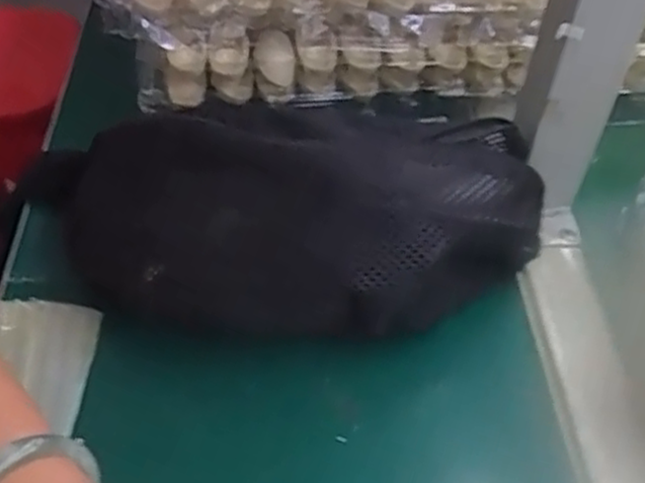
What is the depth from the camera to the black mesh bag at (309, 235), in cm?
41.1
